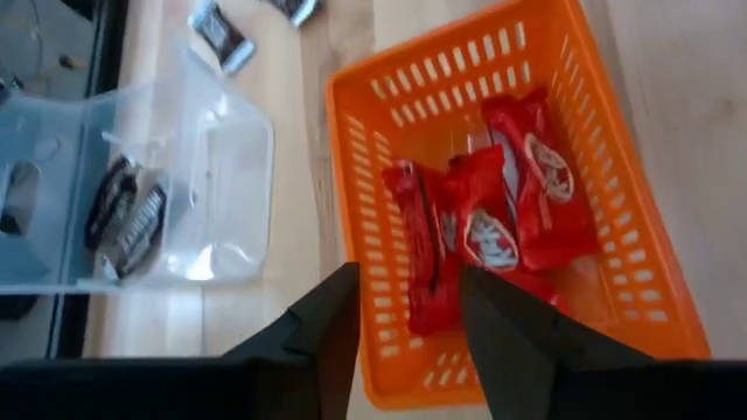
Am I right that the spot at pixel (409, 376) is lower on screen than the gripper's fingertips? yes
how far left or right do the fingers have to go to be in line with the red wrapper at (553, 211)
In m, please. 0.067 right
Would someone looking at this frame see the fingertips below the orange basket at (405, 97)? yes
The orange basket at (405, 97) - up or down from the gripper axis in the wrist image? up
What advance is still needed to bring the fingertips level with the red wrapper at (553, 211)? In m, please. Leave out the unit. 0.060
